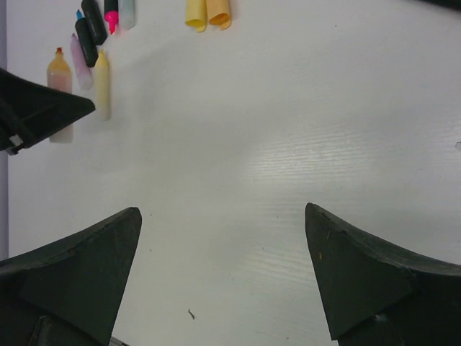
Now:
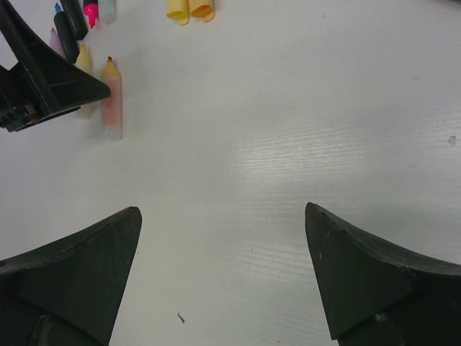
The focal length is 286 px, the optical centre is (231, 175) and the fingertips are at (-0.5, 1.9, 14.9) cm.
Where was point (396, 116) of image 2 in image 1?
[404, 122]
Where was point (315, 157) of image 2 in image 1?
[326, 160]
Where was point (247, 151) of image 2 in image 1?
[259, 153]
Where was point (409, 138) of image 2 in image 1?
[417, 143]
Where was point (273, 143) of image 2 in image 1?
[285, 146]
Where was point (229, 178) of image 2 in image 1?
[241, 179]
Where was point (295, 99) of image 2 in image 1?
[307, 104]
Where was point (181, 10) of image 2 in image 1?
[199, 18]
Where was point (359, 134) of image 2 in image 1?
[368, 138]
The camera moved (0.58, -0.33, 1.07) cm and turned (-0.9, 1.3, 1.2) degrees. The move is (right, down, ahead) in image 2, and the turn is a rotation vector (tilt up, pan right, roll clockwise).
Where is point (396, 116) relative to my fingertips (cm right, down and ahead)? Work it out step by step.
Same point in image 1: (404, 122)
Lens distortion: small
Without the rotation = (404, 122) rotated by (0.9, -1.3, -1.2) degrees = (395, 115)
Parallax in x = 395 − 396 = -1 px, too small to triangulate
Depth ≈ 19.1 cm
Right of the camera = (x − centre x) × depth / focal length = (396 − 231) × 19.1 / 286 = 11.0 cm
Down from the camera = (y − centre y) × depth / focal length = (116 − 175) × 19.1 / 286 = -3.9 cm
Offset = (right, down, depth) − fingertips = (11.0, -3.9, 19.1) − (-0.5, 1.9, 14.9) = (11.5, -5.8, 4.2) cm
Between the fingers? no
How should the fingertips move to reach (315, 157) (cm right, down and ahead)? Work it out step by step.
Same point in image 1: (326, 160)
Lens distortion: small
Without the rotation = (326, 160) rotated by (0.9, -1.3, -1.2) degrees = (319, 154)
Parallax in x = 319 − 315 = 4 px, too small to triangulate
Depth ≈ 22.2 cm
Right of the camera = (x − centre x) × depth / focal length = (315 − 231) × 22.2 / 286 = 6.5 cm
Down from the camera = (y − centre y) × depth / focal length = (157 − 175) × 22.2 / 286 = -1.4 cm
Offset = (right, down, depth) − fingertips = (6.5, -1.4, 22.2) − (-0.5, 1.9, 14.9) = (7.0, -3.3, 7.3) cm
Between the fingers? no
